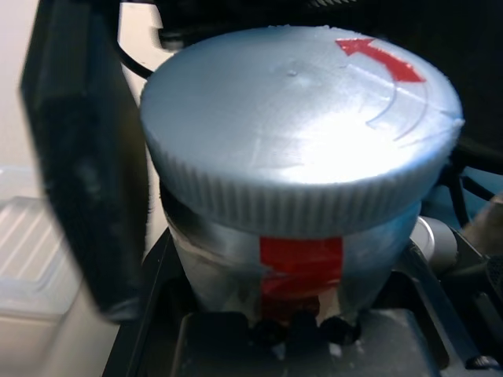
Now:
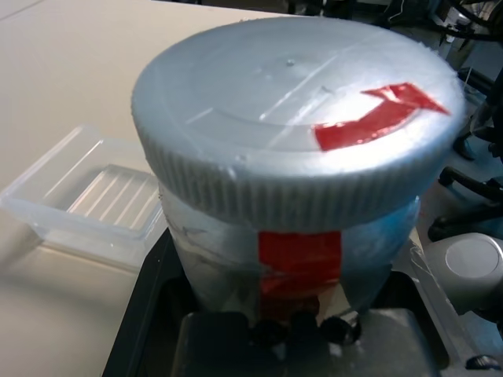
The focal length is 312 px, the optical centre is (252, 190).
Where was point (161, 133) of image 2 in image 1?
moved
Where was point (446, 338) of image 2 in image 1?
on the gripper
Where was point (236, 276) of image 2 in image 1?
on the gripper
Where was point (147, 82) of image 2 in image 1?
moved
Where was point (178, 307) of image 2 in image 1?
on the gripper
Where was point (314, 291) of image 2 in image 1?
on the gripper
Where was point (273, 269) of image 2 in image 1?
on the gripper
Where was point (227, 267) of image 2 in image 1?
on the gripper
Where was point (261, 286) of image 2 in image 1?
on the gripper
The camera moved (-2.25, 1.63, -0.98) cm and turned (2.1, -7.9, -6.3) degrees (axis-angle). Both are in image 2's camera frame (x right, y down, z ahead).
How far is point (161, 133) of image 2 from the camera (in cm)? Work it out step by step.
In image 1: it moved, so can't triangulate
Estimated depth ~ 5.4 cm
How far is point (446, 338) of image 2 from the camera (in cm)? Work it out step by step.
In image 1: it moves with the camera, so can't triangulate
Estimated depth ~ 6.5 cm
